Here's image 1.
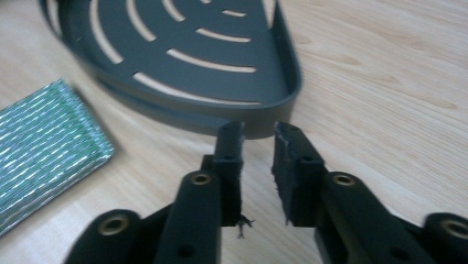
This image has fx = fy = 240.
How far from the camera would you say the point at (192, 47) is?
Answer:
Around 23.2 centimeters.
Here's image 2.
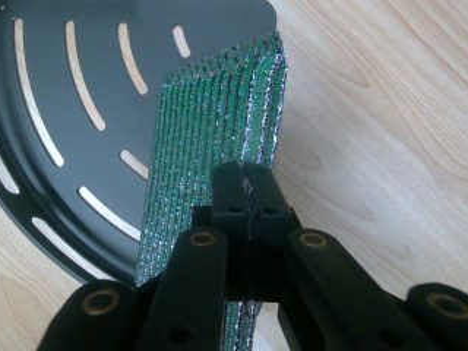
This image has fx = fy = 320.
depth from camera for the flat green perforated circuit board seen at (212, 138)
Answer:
Around 13.9 centimeters.
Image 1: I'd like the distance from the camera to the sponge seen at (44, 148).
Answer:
Around 16.1 centimeters.
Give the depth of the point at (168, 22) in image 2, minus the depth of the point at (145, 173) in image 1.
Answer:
5.6 centimeters.
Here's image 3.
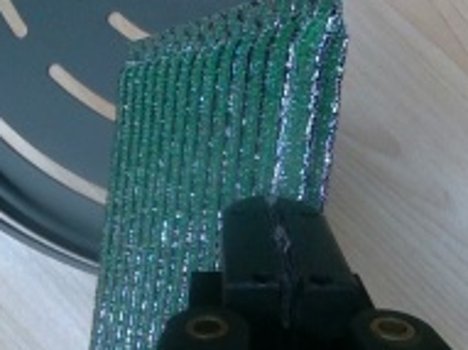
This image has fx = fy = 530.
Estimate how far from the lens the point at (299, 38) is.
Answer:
Around 11.4 centimeters.
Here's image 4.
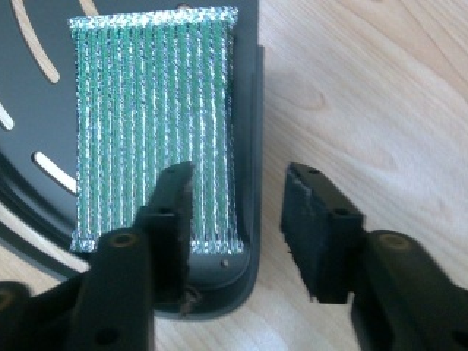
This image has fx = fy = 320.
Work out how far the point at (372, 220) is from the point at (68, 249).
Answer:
Around 17.0 centimeters.
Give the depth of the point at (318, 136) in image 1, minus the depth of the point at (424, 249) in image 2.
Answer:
-4.0 centimeters.
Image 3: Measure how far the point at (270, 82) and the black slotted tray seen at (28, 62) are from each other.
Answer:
Around 19.2 centimeters.
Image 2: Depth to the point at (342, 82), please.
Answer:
Around 22.8 centimeters.
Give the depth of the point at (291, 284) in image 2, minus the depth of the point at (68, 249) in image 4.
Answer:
-9.9 centimeters.
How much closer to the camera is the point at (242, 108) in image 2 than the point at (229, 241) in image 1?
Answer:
2.7 centimeters.
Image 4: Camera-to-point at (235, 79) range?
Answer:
Around 17.9 centimeters.
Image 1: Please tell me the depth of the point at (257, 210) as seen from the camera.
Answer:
Around 15.7 centimeters.
